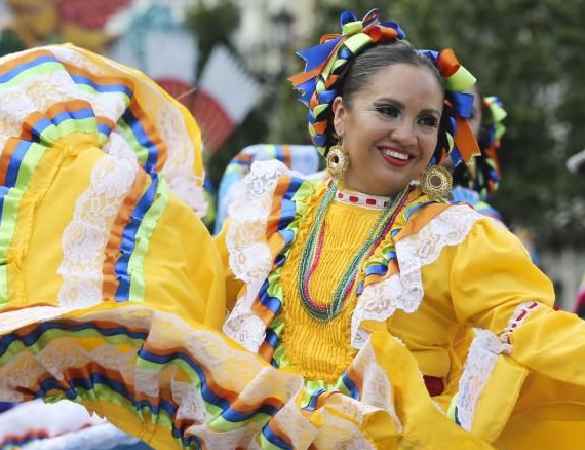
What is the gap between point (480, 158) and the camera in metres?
8.69

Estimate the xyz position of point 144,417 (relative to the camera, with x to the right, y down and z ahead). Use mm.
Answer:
(-311, 403, 6060)

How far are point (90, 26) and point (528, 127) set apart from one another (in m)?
30.8

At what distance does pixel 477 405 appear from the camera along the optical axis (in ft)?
19.3

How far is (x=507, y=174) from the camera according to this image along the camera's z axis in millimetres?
31492

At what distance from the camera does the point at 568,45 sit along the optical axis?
31300 mm

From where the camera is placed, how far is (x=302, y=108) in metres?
35.4

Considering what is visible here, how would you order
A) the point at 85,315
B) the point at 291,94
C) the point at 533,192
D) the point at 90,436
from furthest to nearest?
the point at 291,94 → the point at 533,192 → the point at 90,436 → the point at 85,315

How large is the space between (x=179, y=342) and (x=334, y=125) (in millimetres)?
1001

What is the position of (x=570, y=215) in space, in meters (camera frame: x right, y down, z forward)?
(3.18, -0.11, 33.26)

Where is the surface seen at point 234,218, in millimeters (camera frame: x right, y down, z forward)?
(-136, -16, 6799)

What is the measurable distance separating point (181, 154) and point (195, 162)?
4 cm

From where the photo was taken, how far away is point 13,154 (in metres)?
6.33

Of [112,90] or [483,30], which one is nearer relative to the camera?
[112,90]

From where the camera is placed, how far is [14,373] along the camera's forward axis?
6.07m

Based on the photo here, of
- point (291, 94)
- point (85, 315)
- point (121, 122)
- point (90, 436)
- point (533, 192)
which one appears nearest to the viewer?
point (85, 315)

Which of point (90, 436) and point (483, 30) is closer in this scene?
point (90, 436)

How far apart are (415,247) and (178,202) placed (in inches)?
26.3

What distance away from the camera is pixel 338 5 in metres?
41.9

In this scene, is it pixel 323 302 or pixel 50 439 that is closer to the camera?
pixel 323 302

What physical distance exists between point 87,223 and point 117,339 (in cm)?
51

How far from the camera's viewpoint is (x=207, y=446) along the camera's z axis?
5.80 metres

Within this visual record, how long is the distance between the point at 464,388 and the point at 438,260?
0.31m
